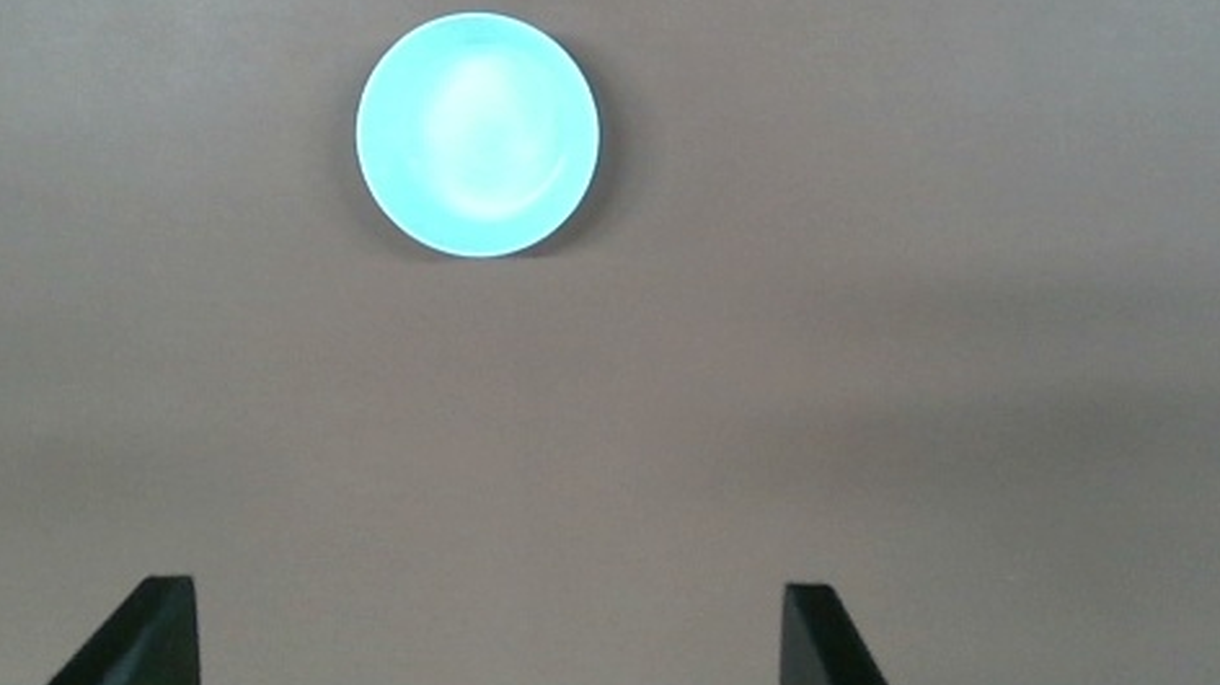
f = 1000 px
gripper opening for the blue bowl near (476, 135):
12 cm
